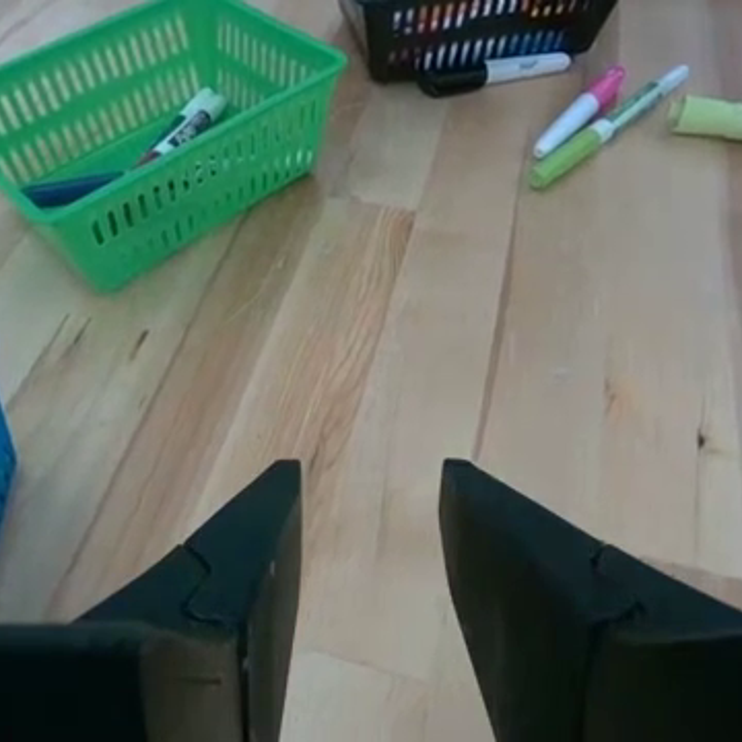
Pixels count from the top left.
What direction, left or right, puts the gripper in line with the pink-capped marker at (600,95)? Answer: right
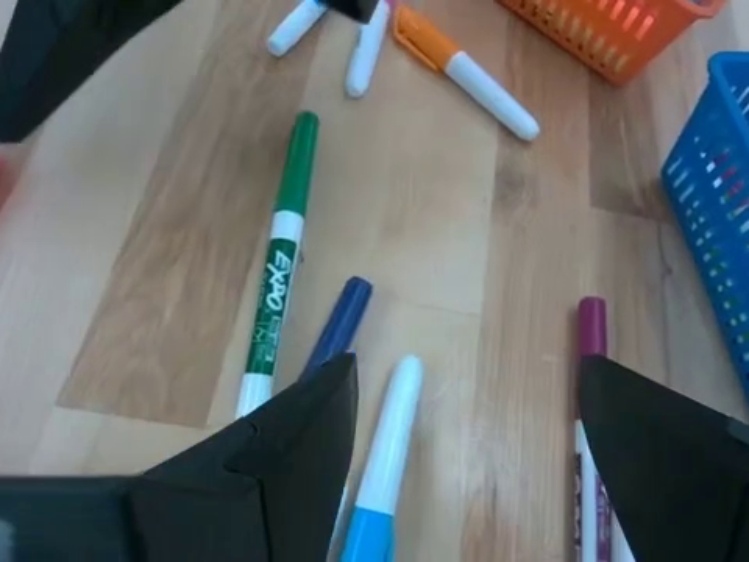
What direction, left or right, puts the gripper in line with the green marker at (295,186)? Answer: left
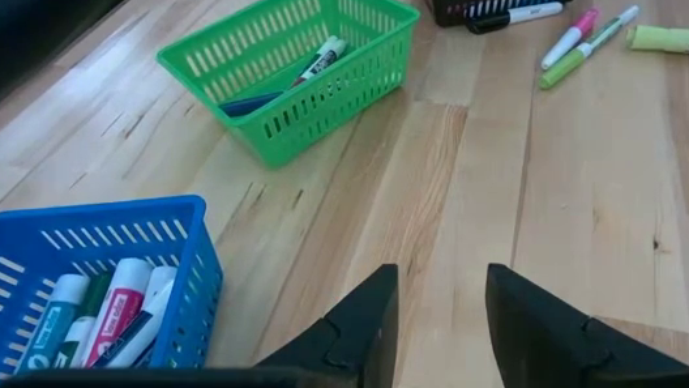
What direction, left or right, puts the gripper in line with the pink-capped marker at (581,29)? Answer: right
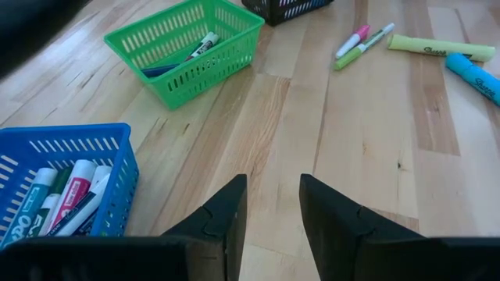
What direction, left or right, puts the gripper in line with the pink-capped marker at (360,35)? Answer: right
